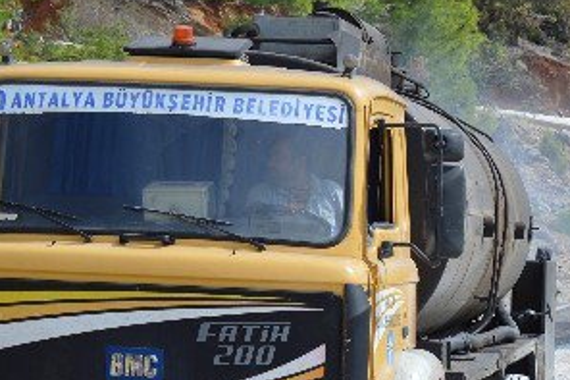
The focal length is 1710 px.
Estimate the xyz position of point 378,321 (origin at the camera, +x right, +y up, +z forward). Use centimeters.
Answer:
(42, -58, 762)

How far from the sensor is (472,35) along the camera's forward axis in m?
47.8

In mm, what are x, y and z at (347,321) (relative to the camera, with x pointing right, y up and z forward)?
(269, -564, 7367)

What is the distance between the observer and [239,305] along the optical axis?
7423 millimetres

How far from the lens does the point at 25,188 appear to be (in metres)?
7.85

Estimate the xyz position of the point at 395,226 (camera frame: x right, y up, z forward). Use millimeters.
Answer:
(515, -170, 7956)

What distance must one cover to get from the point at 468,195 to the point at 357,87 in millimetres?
1740

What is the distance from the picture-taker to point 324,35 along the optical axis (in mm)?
9530

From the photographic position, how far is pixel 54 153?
7862 millimetres

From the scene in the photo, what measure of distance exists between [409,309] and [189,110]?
1.54m

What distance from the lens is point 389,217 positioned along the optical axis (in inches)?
315

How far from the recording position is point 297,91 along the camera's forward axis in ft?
25.8

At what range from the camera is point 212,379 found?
7.42 metres

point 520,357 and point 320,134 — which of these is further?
point 520,357

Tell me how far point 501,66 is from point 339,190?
48054 millimetres

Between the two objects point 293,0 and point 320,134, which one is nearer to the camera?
point 320,134

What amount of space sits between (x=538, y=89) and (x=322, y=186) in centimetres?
4924

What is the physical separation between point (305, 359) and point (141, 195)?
1.08 meters

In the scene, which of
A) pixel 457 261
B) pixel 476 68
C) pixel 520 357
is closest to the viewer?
pixel 457 261

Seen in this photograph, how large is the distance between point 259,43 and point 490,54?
4619 cm

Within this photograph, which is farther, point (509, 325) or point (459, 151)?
point (509, 325)

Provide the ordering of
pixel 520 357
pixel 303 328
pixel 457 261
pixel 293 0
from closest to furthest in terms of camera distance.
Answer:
pixel 303 328
pixel 457 261
pixel 520 357
pixel 293 0

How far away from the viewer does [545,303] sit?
1273 centimetres
